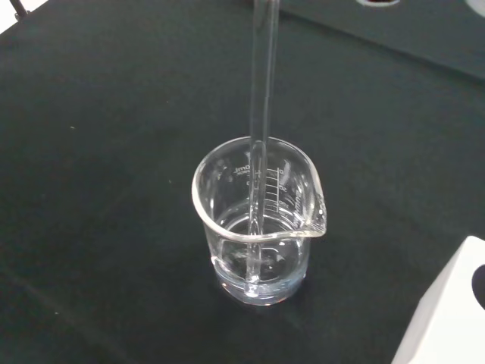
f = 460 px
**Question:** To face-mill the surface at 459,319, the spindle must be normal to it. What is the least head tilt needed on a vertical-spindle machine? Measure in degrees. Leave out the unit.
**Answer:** 5

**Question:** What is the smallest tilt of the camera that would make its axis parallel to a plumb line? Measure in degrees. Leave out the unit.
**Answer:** 36

